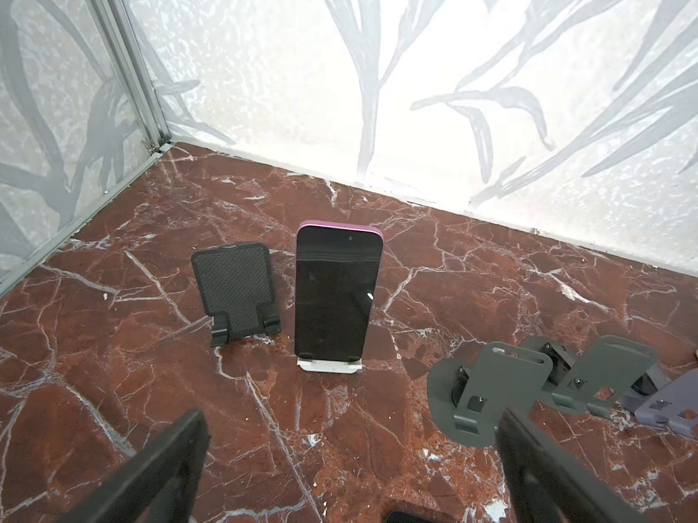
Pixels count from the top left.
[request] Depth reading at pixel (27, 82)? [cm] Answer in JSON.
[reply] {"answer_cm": 37.1}
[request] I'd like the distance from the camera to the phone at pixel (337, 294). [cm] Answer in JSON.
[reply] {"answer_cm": 26.0}
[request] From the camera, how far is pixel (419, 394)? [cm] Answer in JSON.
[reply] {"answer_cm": 31.2}
